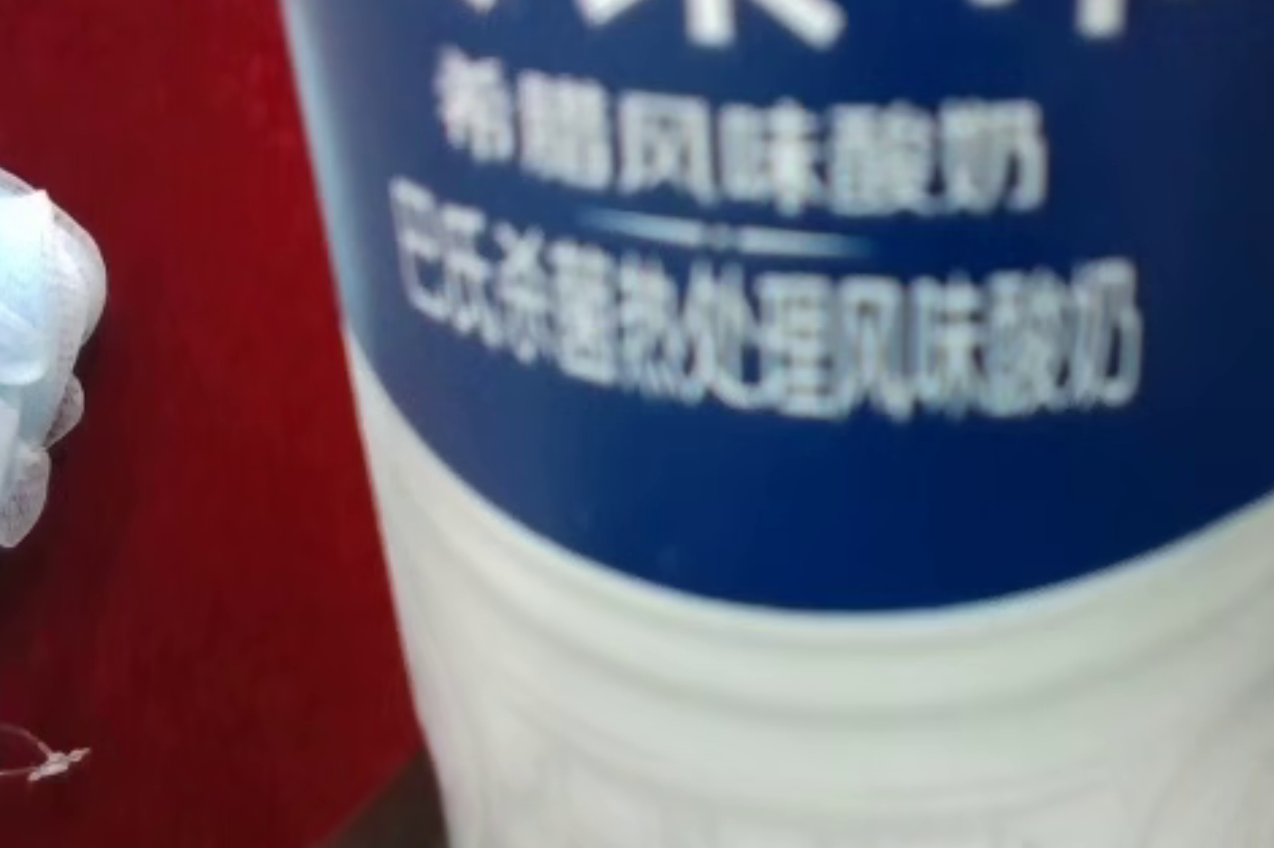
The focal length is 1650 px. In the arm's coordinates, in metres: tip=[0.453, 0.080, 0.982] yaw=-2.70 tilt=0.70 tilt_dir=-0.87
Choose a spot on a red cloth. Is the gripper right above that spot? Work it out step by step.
Red cloth: pixel (188, 627)
Where the gripper would land: (907, 759)
Gap right in the image: about -0.208 m
Gap up in the image: about 0.042 m
Image right, in the arm's axes = (cos(yaw), sin(yaw)) = (cos(-2.70), sin(-2.70)) = (-0.904, -0.427)
Image up, in the arm's axes = (-sin(yaw), cos(yaw)) = (0.427, -0.904)
Move = gap right * image right + gap up * image up = -0.208 * (-0.904, -0.427) + 0.042 * (0.427, -0.904) = (0.206, 0.051) m
Goal = tip + move = (0.453, 0.080) + (0.206, 0.051) = (0.659, 0.131) m
Distance to move = sqrt(0.206^2 + 0.051^2) = 0.212 m
Lined up (within 0.02 m)? 0.212 >= 0.02, so no
